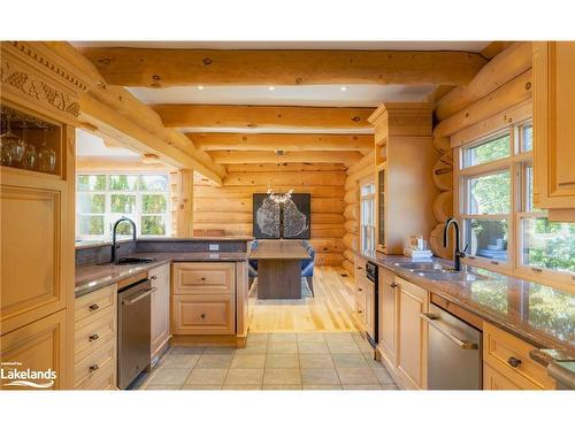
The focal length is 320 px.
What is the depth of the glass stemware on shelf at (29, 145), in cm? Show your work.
Opposite edges: (26, 121), (25, 168)
True size ~ 23.7 cm
Size in the image = sqrt((26 - 25)**2 + (168 - 121)**2) = 47 px
Distance from the camera = focal length * true size / size in the image = 320 * 23.7 / 47 = 161.4 cm
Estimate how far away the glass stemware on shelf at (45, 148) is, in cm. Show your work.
Opposite edges: (47, 128), (47, 173)
True size ~ 22.8 cm
Size in the image = 173 - 128 = 45 px
Distance from the camera = focal length * true size / size in the image = 320 * 22.8 / 45 = 162.1 cm
